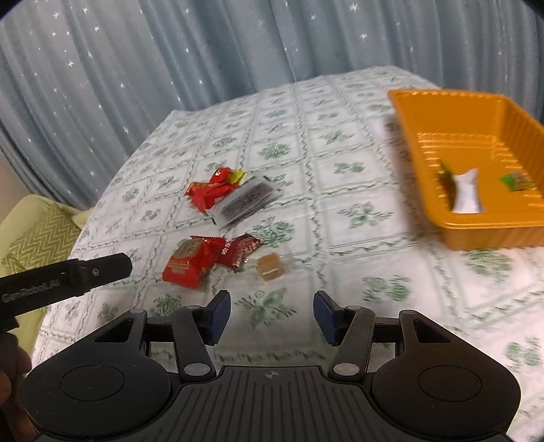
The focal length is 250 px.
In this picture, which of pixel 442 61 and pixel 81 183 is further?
pixel 81 183

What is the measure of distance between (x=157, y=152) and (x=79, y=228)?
2.594 feet

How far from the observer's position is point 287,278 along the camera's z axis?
0.727 feet

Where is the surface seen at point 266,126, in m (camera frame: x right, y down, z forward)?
(-0.009, -0.210, 0.461)

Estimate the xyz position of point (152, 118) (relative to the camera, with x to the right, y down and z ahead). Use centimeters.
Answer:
(-44.3, -43.9, 80.5)

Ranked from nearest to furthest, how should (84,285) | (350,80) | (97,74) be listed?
(84,285) → (350,80) → (97,74)

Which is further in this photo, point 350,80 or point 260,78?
point 260,78

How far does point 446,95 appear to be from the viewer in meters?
0.258

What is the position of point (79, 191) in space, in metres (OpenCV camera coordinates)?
(-1.015, -0.234, 1.046)

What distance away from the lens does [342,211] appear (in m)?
0.254

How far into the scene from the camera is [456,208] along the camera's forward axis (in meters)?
0.179

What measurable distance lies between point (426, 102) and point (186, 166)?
0.421m

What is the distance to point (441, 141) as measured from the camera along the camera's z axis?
284 millimetres

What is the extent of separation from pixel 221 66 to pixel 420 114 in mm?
698

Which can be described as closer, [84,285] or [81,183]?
[84,285]

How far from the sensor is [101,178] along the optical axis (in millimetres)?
1008

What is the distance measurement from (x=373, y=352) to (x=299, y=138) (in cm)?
33.7

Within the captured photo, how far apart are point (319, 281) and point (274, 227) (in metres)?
0.086

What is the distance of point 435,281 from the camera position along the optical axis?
6.65 inches

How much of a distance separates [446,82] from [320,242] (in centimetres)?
93.4

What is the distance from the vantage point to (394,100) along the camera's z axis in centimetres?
26.8

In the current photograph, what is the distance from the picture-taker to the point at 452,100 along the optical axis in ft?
0.846

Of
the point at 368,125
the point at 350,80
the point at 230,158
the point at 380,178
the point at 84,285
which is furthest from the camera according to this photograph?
the point at 350,80
